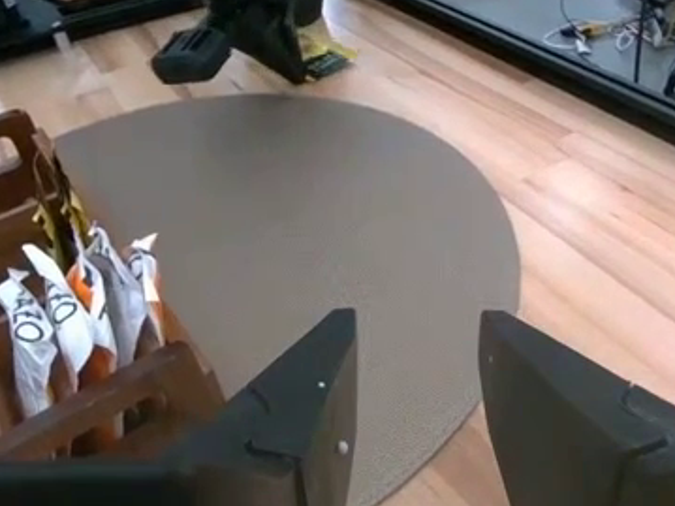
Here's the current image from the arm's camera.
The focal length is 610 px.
Q1. Find the depth of the spot at pixel 651,155. I need it in m.
A1. 0.397 metres

Q2. Find the depth of the spot at pixel 269,382. I need it in m.
A2. 0.076 metres

Q3. Find the depth of the spot at pixel 202,64. I need it in m.
A3. 0.410 metres

Q4. Find the depth of the spot at pixel 162,371. I need it in m.
A4. 0.218 metres

Q5. Find the depth of the spot at pixel 378,119. I need it in m.
A5. 0.460 metres

